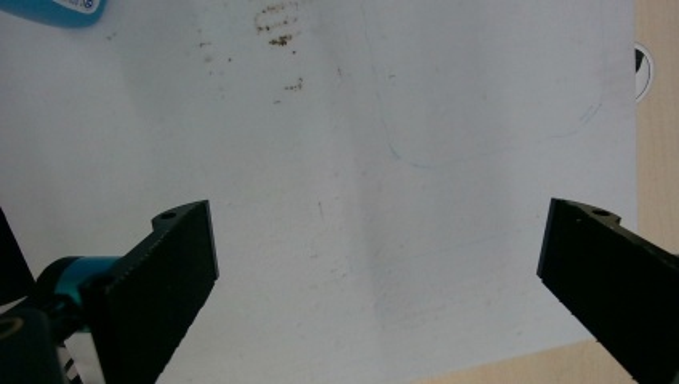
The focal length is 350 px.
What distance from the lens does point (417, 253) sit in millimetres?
294

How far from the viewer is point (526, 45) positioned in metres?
0.262

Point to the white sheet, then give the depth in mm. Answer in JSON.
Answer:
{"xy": [447, 240], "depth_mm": 293}

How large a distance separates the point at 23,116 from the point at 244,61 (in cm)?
16.7

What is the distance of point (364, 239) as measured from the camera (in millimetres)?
288

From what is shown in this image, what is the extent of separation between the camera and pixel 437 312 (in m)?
0.308

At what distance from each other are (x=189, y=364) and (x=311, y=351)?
108mm

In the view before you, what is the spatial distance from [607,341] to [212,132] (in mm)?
255

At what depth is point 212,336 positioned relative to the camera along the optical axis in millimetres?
300

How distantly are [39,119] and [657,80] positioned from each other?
0.495 metres

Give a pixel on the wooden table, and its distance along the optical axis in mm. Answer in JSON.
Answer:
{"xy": [658, 160], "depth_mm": 309}

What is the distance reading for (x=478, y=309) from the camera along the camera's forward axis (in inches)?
12.18

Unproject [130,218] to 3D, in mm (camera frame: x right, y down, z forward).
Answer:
(-165, 22, 273)

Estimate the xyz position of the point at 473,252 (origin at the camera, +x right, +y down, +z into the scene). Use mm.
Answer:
(115, 52, 297)

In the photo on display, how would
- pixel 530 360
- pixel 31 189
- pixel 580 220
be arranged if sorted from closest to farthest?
pixel 580 220
pixel 31 189
pixel 530 360

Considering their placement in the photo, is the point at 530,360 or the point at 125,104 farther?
the point at 530,360

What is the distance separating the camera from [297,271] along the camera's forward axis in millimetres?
291

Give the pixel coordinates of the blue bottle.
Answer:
(52,8)

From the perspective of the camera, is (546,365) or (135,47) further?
(546,365)

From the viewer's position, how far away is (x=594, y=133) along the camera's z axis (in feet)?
0.920
